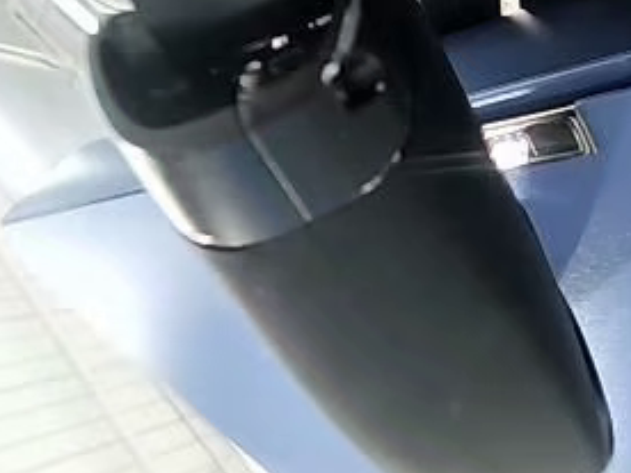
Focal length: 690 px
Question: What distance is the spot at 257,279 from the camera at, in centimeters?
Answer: Depth: 6.6 centimeters.

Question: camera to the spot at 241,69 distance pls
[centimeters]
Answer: The spot at 241,69 sits about 5.8 centimeters away.

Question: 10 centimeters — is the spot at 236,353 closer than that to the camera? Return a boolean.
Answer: False

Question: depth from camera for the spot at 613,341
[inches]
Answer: 5.1 inches or so.

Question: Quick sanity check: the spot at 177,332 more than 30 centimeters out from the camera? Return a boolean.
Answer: False

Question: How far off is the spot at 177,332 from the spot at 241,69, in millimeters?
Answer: I get 151 millimeters.

